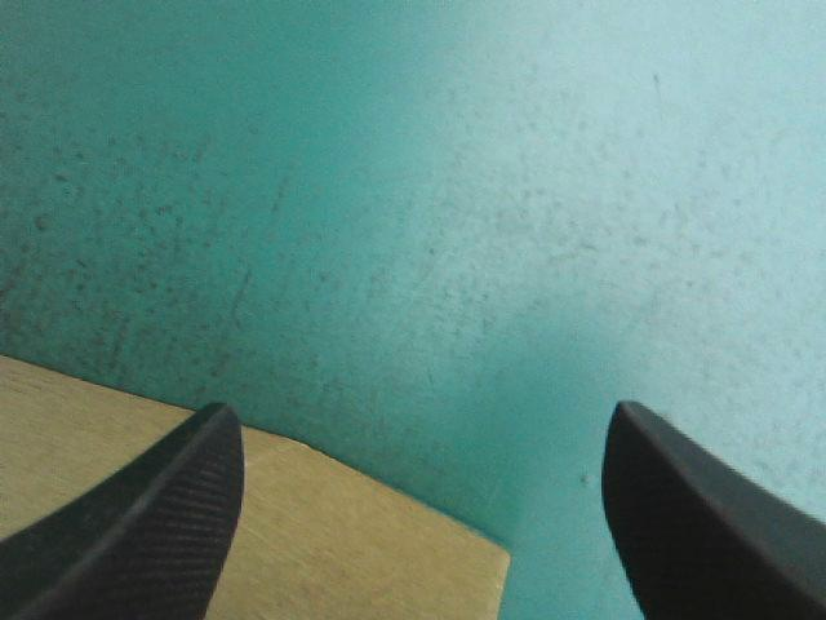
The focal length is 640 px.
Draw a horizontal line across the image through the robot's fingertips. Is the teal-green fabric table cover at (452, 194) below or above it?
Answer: above
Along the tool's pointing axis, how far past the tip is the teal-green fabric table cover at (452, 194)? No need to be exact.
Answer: 17 centimeters
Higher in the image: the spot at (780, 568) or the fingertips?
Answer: the fingertips
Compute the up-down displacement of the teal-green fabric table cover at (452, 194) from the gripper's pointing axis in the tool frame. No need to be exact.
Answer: 1 centimeter up
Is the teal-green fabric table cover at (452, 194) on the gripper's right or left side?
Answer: right
